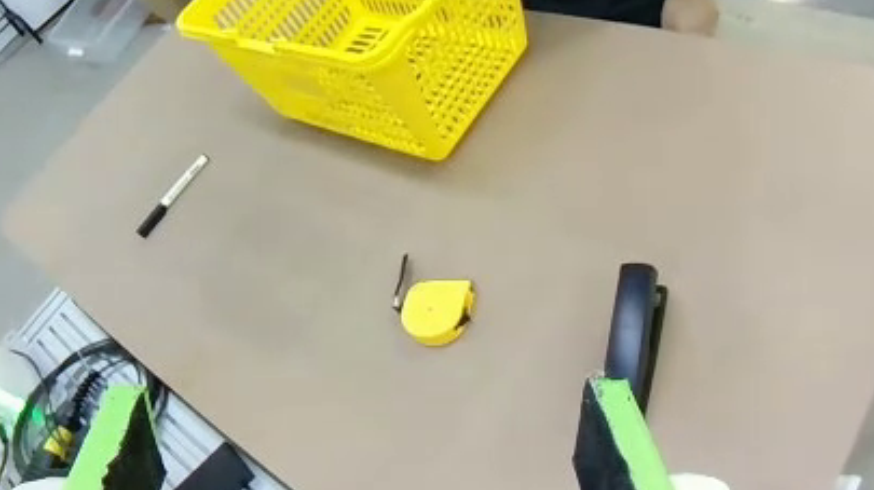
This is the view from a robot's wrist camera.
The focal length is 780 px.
[INFO] required jaw opening for the tape measure seen at (439, 307) (millimetres): 65
[INFO] the basket/the tape measure seen at (439, 307) closer to camera: tape measure
[INFO] lens-to-white-barrelled black marker distance (millimetres): 997
[INFO] the white-barrelled black marker seen at (175, 191) to the tape measure seen at (439, 307) dist (millimetres): 456
